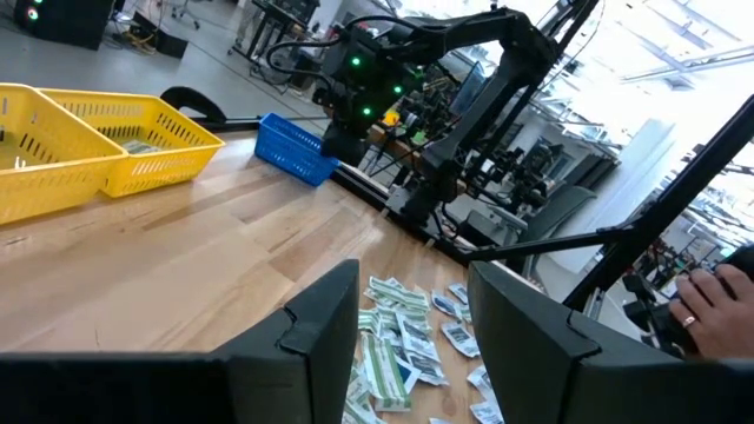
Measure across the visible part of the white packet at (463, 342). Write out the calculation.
Actual size: about 5.6 cm
Edges: (446, 322), (476, 356)
Size in pixels = sqrt((476 - 446)^2 + (356 - 322)^2) = 45 px
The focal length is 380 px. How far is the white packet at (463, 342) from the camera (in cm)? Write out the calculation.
Distance from the camera = focal length * actual size / size in pixels = 380 * 5.6 / 45 = 47.3 cm
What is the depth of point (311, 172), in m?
0.654
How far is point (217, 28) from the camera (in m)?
4.606
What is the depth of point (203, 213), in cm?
42.3
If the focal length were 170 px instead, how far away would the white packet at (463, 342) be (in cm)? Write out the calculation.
Distance from the camera = focal length * actual size / size in pixels = 170 * 5.6 / 45 = 21.2 cm
